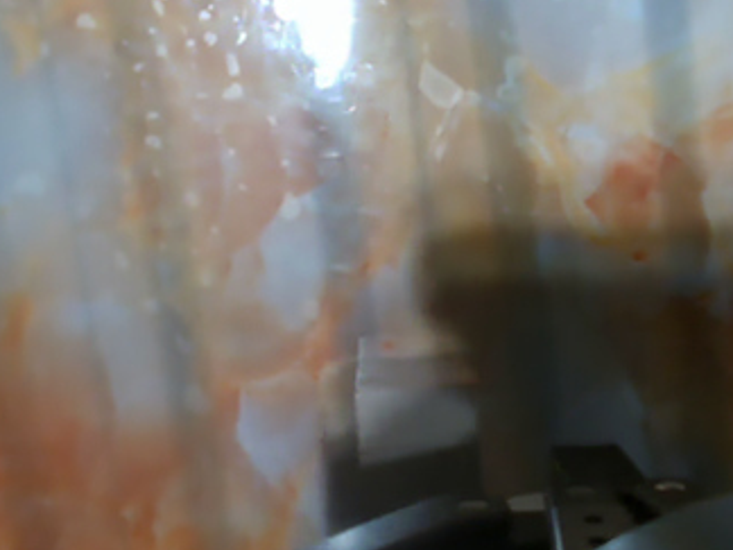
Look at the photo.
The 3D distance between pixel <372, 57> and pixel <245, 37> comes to 3.2 cm.
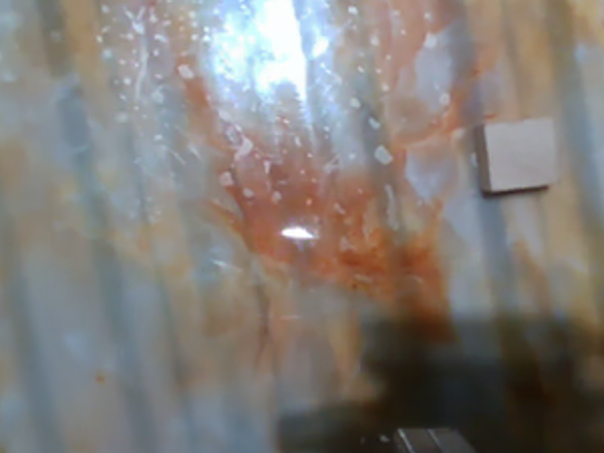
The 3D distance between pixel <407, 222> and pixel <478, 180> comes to 3.8 cm.
